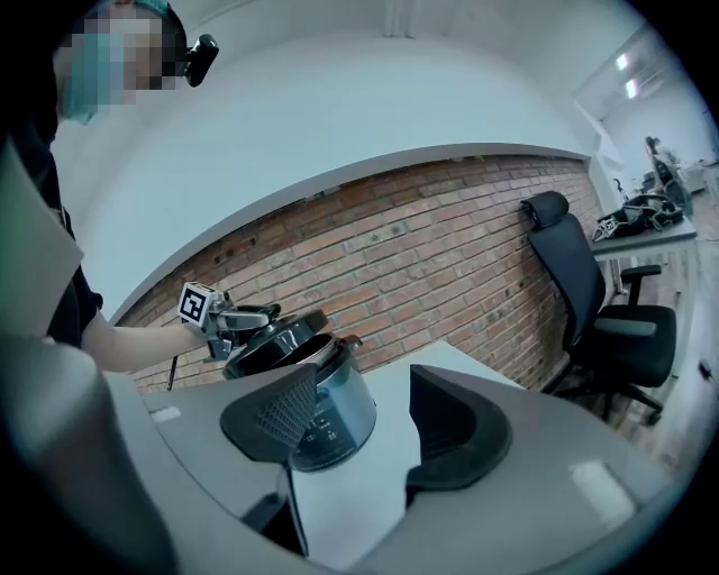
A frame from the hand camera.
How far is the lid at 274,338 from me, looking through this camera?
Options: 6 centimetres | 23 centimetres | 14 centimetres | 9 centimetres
23 centimetres
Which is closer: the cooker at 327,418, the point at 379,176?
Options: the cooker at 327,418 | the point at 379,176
the cooker at 327,418
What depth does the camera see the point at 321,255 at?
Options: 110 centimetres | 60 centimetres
60 centimetres
